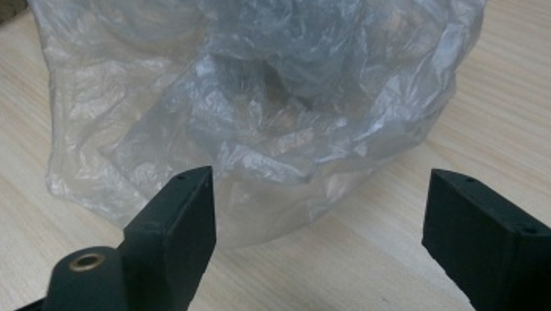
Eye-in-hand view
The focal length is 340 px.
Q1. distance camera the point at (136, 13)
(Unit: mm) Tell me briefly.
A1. The range from the camera to the point at (136, 13) is 214 millimeters.

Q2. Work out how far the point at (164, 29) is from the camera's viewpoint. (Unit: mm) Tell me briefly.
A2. The distance between the lens and the point at (164, 29) is 210 millimeters.

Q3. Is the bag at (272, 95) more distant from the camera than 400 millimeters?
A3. No.

